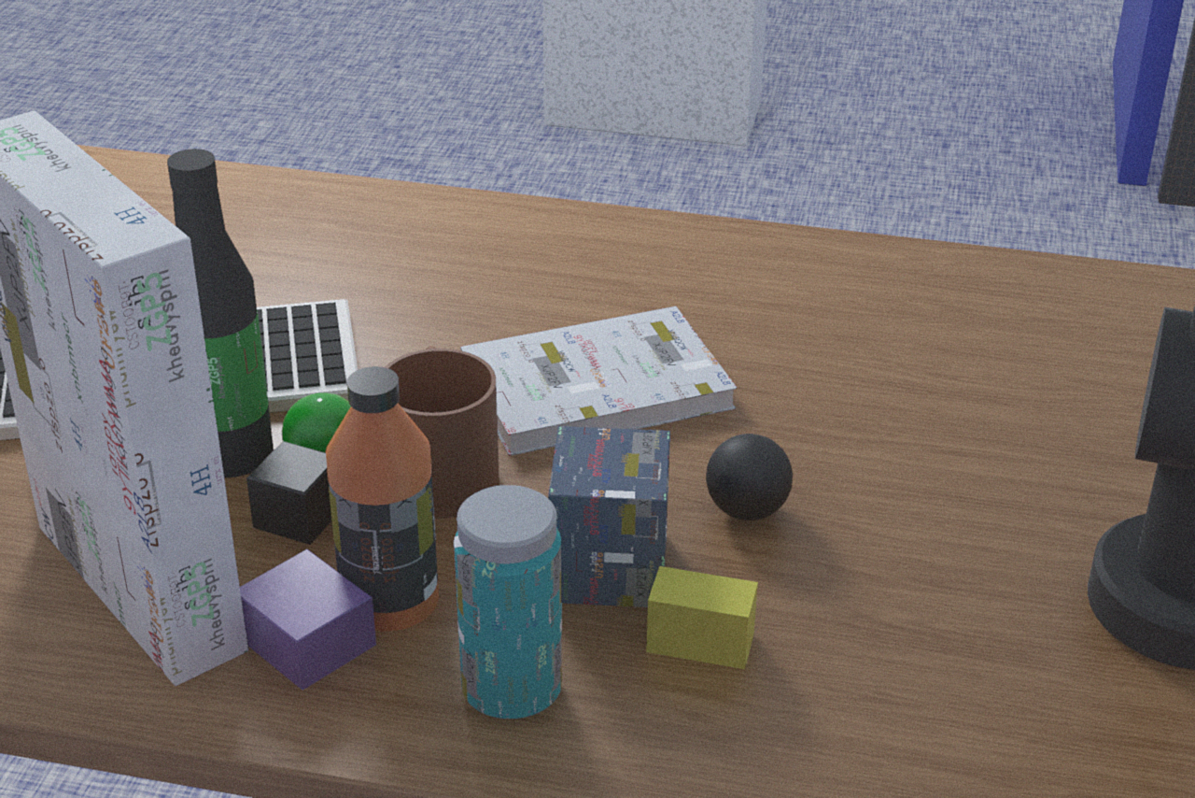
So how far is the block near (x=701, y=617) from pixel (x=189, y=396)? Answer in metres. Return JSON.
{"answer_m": 0.33}
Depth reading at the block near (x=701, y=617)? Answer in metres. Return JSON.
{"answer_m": 1.07}
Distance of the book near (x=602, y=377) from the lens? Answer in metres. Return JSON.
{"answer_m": 1.31}
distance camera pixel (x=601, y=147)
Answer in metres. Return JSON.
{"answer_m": 3.63}
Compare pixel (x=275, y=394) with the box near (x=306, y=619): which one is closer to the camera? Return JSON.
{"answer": "box near (x=306, y=619)"}
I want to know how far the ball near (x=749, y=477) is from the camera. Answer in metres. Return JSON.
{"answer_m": 1.17}
